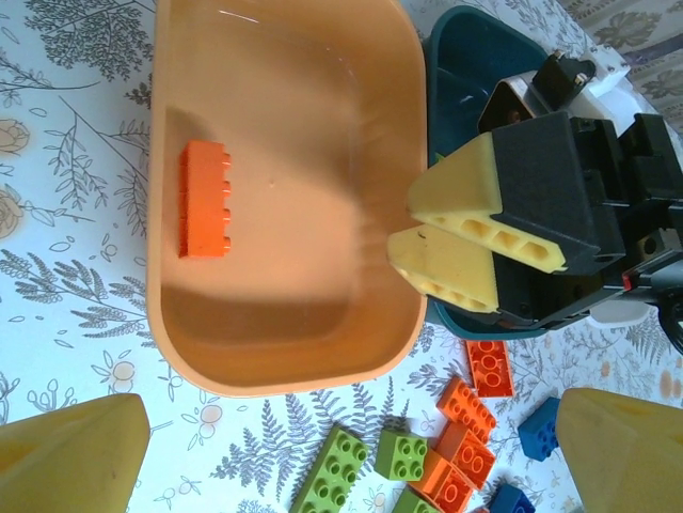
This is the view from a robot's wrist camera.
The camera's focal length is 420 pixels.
Operator: Measured only along the gripper's pointing direction, how far away from the fingertips is the orange container at x=278, y=353? (in centimetres)
Robot: 14.2cm forward.
Operator: Measure the sideways offset of the orange container at x=278, y=353 from the jaws. (in centimetres)
Robot: 4.5cm left.
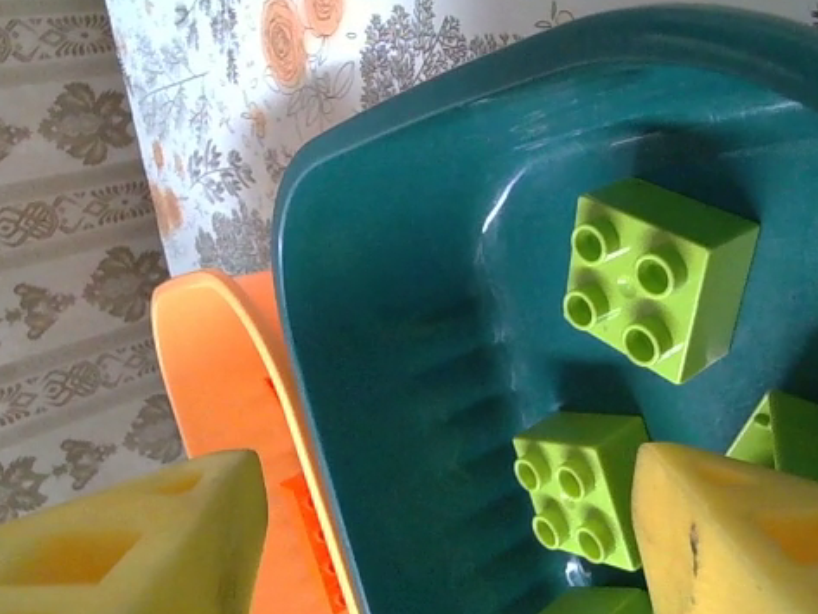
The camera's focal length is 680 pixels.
Operator: Measured only along the gripper's pointing direction, how far away from the fingertips is the dark teal plastic dish at x=384, y=324? (in centimetres)
Robot: 9.3cm forward.
Operator: Measure the sideways offset of the dark teal plastic dish at x=384, y=324 from the jaws. (in centimetres)
Robot: 1.6cm left.
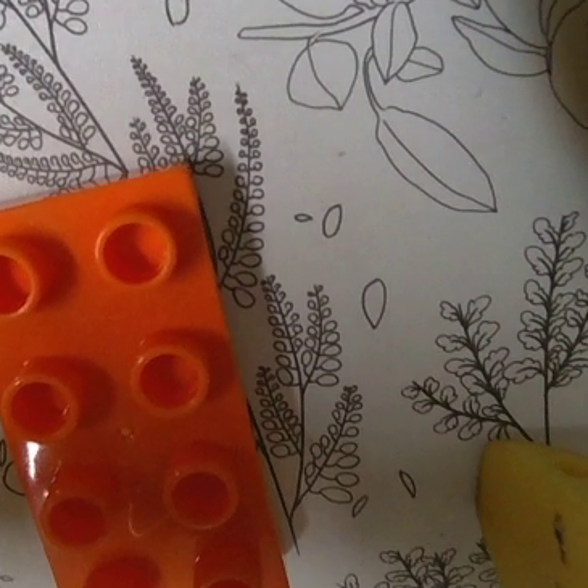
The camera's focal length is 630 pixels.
Operator: Measure the sideways offset of the orange brick from the jaws. (in centimetres)
Robot: 1.3cm left.
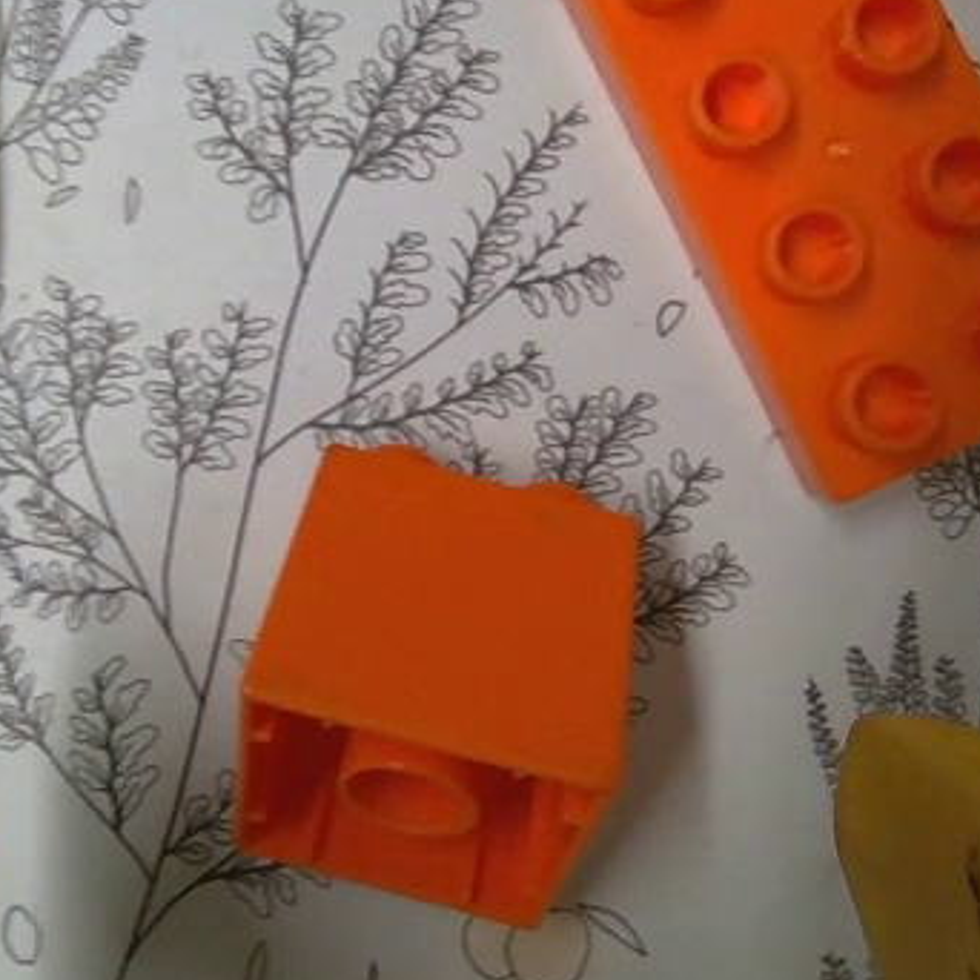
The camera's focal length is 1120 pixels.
Operator: Measure the sideways offset of the tipped lego from the jaws. (in centimetres)
Robot: 0.3cm right.
